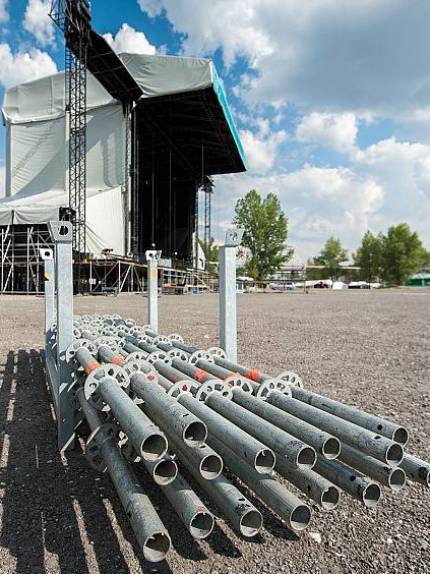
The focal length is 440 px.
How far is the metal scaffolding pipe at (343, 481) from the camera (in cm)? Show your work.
Opposite edges: (316, 461), (379, 500)
True size ≈ 34.8 cm
Size in pixels = √((379 − 316)² + (500 − 461)²) = 74 px
Distance from the camera = focal length × true size ÷ size in pixels = 440 × 34.8 ÷ 74 = 206.9 cm
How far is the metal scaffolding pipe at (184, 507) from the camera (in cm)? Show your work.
Opposite edges: (169, 483), (209, 535)
True size ≈ 28.5 cm
Size in pixels = √((209 − 169)² + (535 − 483)²) = 66 px
Distance from the camera = focal length × true size ÷ size in pixels = 440 × 28.5 ÷ 66 = 190.0 cm
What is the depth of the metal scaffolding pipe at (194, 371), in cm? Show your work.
Opposite edges: (172, 360), (209, 380)
True size ≈ 30.8 cm
Size in pixels = √((209 − 172)² + (380 − 360)²) = 42 px
Distance from the camera = focal length × true size ÷ size in pixels = 440 × 30.8 ÷ 42 = 322.7 cm
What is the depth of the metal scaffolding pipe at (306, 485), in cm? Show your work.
Opposite edges: (278, 459), (337, 504)
True size ≈ 33.8 cm
Size in pixels = √((337 − 278)² + (504 − 459)²) = 74 px
Distance from the camera = focal length × true size ÷ size in pixels = 440 × 33.8 ÷ 74 = 201.0 cm
